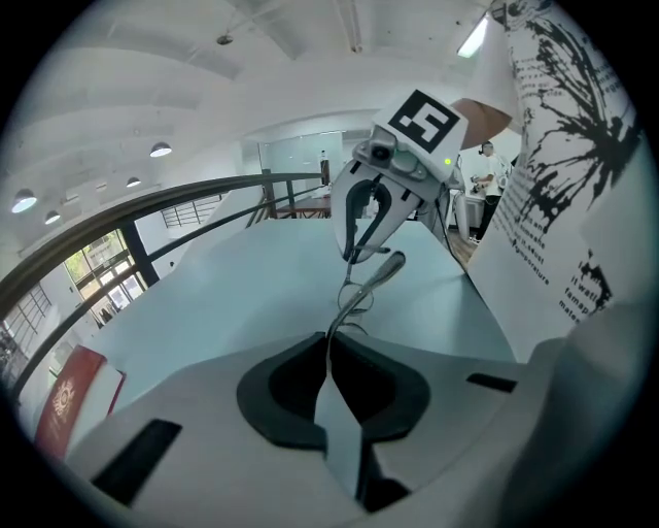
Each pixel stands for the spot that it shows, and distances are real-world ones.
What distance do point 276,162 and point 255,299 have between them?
5.413 meters

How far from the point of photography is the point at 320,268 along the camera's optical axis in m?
0.358

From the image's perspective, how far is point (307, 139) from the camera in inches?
156.71

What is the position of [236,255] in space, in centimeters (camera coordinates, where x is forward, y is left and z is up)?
(47.1, 30.2, 1.4)

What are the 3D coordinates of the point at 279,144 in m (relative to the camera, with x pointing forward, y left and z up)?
(4.112, 1.504, 3.615)

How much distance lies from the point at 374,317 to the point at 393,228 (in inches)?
5.36

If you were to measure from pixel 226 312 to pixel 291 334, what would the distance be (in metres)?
0.138

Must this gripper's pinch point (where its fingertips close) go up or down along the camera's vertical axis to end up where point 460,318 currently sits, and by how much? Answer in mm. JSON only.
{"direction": "down", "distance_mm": 38}

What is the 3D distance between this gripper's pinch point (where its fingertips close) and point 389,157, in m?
0.164

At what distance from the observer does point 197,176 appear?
347.6 cm

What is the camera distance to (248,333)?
203mm

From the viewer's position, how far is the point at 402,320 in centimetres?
20.8

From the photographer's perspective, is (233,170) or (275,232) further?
(233,170)

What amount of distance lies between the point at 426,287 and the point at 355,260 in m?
0.191

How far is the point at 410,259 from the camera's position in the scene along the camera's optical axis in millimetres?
365

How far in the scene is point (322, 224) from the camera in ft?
2.258

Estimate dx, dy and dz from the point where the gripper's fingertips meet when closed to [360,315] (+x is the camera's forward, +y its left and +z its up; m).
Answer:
(0.117, -0.044, -0.032)

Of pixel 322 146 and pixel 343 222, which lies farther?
pixel 322 146

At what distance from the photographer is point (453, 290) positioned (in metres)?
0.246

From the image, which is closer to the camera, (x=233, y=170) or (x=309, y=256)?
(x=309, y=256)

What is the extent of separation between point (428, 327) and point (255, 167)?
537.9cm

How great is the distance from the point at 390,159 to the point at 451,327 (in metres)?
0.236

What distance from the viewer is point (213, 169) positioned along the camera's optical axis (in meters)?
3.440

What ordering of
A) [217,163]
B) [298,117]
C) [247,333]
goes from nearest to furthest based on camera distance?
[247,333], [298,117], [217,163]

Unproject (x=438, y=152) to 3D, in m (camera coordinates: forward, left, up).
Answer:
(0.104, -0.099, 0.096)

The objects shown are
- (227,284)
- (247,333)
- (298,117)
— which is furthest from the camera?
(298,117)

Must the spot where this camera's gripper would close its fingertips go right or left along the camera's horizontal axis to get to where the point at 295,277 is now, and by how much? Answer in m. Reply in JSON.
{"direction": "left", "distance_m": 0.078}
